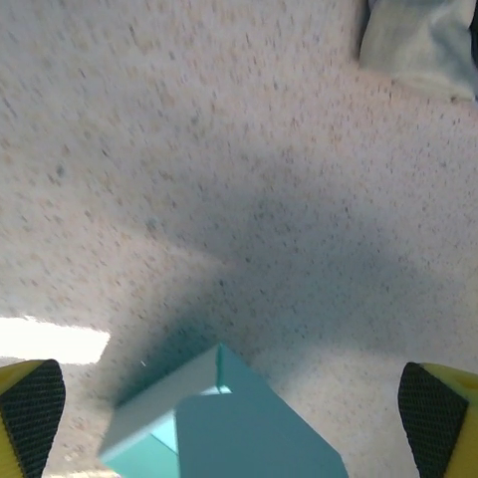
The cloth at (414, 45) is on the left or the right of the end effector?
right
From the tips of the fingers, how far forward along the approach axis is the cloth at (414, 45)? (Unit: inches)
8.4 inches
